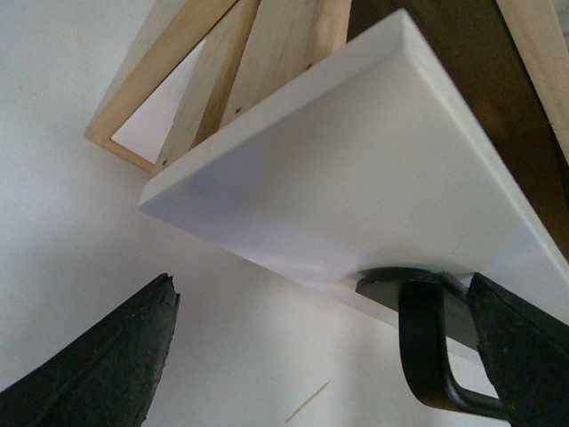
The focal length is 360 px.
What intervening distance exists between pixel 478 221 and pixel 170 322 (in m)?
0.080

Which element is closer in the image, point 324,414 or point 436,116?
point 436,116

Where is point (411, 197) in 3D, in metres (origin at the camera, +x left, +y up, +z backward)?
(-0.025, 0.004, -0.070)

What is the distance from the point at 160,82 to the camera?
0.515 ft

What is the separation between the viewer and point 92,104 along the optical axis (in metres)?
0.218

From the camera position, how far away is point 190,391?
0.212 meters

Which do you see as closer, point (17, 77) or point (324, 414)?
point (17, 77)

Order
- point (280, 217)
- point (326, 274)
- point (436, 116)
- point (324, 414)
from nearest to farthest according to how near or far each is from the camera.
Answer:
point (436, 116)
point (280, 217)
point (326, 274)
point (324, 414)

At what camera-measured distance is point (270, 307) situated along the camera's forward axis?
0.274m

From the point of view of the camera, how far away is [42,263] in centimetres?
17.7

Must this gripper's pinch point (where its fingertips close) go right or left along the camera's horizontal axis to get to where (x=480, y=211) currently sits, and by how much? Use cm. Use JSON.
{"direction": "right", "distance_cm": 3.0}

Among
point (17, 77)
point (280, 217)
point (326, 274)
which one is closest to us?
point (280, 217)

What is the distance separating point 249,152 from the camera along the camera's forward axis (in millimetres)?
66

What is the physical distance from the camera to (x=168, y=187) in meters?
0.080

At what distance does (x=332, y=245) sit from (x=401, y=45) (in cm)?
5.2

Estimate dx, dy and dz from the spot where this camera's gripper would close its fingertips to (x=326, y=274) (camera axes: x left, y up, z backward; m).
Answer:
(-0.003, 0.001, -0.010)

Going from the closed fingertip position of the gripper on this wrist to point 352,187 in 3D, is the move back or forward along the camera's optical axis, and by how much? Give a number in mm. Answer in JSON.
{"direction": "back", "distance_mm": 32}

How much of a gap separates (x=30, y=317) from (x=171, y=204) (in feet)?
0.438

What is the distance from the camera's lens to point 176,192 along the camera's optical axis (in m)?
0.081

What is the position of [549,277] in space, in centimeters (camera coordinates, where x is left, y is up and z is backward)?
(-7.5, -1.7, -9.9)

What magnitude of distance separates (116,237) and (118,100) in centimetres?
7.8

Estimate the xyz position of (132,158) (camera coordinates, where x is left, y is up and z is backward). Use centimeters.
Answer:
(9.4, 3.7, -21.9)

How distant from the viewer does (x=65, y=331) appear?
0.577 ft

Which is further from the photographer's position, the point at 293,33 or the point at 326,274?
the point at 326,274

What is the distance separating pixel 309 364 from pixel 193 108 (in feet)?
0.772

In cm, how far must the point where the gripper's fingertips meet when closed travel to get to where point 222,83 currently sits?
6.7
